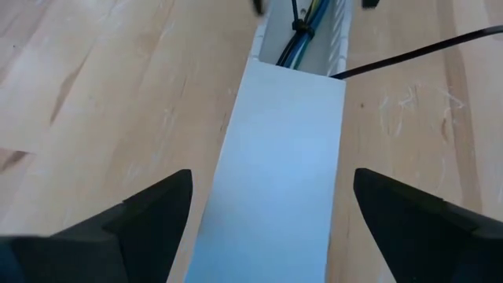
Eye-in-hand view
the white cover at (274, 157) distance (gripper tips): 13 mm
